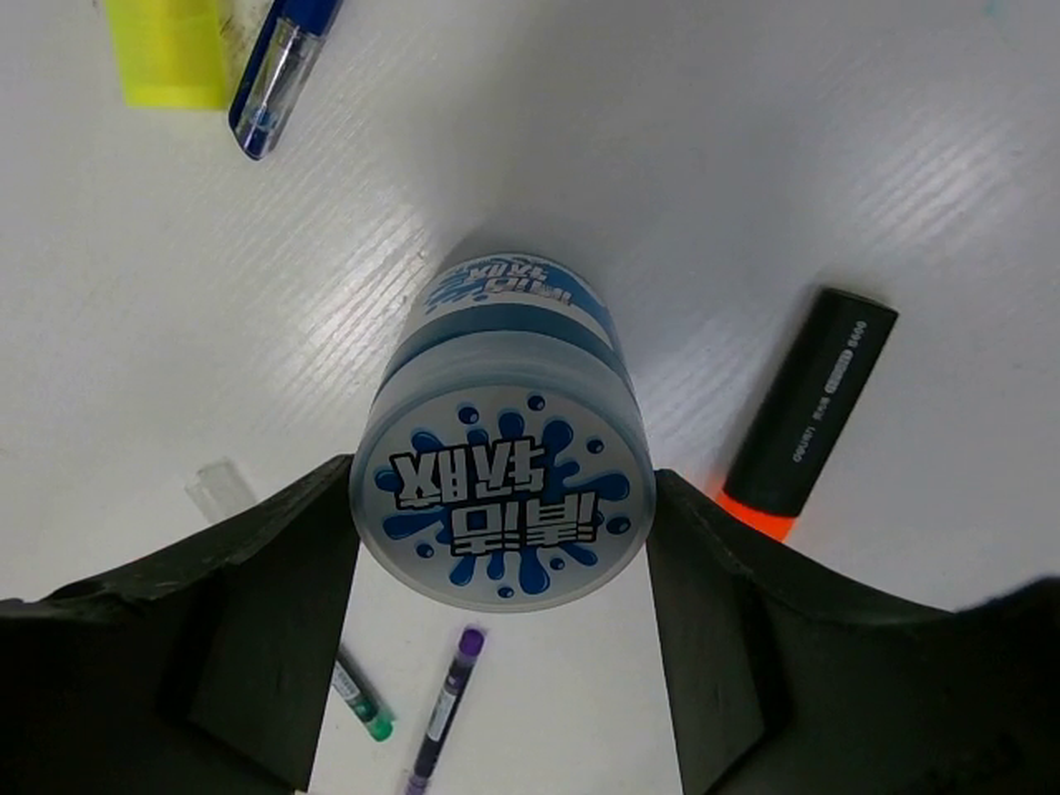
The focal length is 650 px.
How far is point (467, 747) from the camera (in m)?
0.292
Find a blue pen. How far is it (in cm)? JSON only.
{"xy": [277, 75], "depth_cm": 16.7}
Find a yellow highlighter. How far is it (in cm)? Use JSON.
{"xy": [164, 48], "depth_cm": 15.7}
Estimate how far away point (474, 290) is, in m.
0.155
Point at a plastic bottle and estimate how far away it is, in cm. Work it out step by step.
Location: (504, 499)
Edges: (351, 466), (636, 407)
Apparent span = sqrt((636 - 351)^2 + (466 - 407)^2) = 291 px
Actual span ≈ 5.8 cm
Distance from the camera = focal length * actual span / apparent span = 650 * 5.8 / 291 = 13.0 cm
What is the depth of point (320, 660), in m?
0.117
